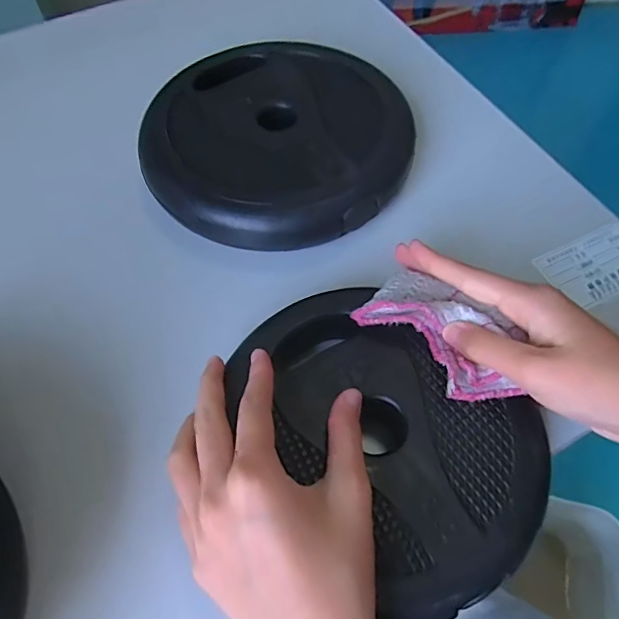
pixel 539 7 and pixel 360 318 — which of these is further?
pixel 539 7

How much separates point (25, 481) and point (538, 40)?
2.198 m

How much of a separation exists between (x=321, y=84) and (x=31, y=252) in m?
0.299

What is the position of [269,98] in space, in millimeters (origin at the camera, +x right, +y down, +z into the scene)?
(-31, -164, 396)

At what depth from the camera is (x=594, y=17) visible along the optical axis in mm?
1820

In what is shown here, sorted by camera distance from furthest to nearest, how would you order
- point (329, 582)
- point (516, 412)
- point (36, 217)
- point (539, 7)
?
point (539, 7)
point (36, 217)
point (516, 412)
point (329, 582)

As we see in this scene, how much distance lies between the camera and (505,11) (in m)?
1.782

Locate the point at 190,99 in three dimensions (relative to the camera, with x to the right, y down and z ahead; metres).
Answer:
(-0.092, -0.163, 0.396)

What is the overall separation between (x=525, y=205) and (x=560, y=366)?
18.8 centimetres

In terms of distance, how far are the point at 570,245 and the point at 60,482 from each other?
0.376 metres

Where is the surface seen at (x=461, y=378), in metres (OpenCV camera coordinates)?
(0.081, 0.037, 0.272)

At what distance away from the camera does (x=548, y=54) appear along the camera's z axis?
6.347ft

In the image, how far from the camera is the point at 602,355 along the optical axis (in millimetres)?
241

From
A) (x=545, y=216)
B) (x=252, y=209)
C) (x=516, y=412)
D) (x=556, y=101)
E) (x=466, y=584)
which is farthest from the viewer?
(x=556, y=101)

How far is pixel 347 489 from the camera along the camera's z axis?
226 millimetres

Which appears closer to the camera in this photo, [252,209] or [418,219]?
[252,209]

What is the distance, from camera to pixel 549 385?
0.245m

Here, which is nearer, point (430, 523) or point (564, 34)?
point (430, 523)

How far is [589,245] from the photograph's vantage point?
37.1 cm

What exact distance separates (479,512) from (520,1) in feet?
6.490

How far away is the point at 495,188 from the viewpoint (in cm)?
40.2

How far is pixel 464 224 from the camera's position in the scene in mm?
389

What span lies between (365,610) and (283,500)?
0.053 m
